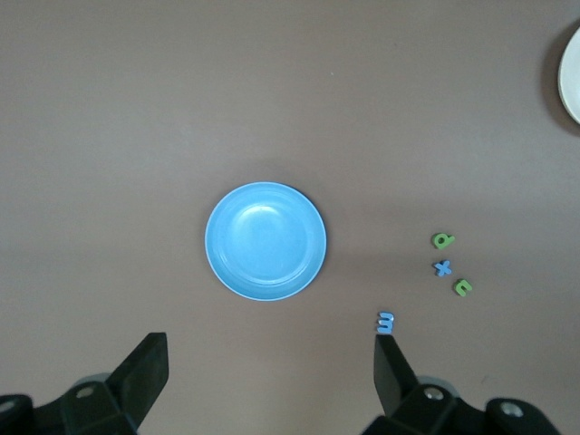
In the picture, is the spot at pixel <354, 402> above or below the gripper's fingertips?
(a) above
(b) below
(b) below
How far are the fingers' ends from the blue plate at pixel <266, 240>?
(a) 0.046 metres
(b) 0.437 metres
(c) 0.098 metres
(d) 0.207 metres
(b) 0.437 metres
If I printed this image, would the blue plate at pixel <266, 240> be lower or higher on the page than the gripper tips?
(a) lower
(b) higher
(b) higher
